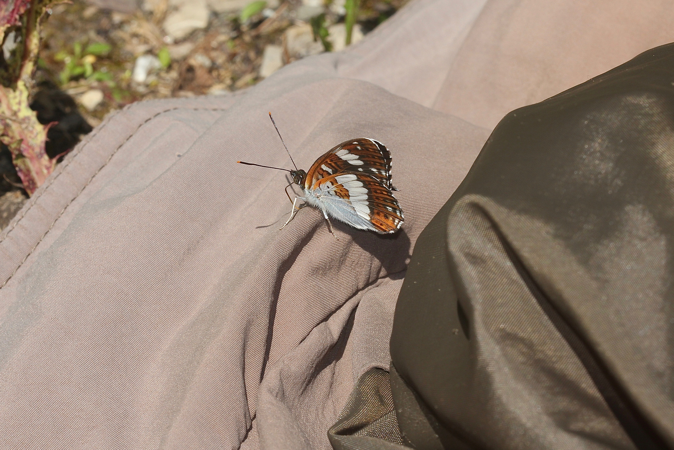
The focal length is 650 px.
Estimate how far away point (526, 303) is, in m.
0.133
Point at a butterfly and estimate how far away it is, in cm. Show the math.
Pixel: (350, 186)
Opposite edges: (236, 161), (401, 208)
Size in the image = sqrt((401 - 236)^2 + (208 - 161)^2) = 172 px
Actual size: about 4.6 cm
Depth = focal length * actual size / size in the image = 650 * 4.6 / 172 = 17.4 cm
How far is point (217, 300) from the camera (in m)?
0.166
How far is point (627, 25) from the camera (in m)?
0.194
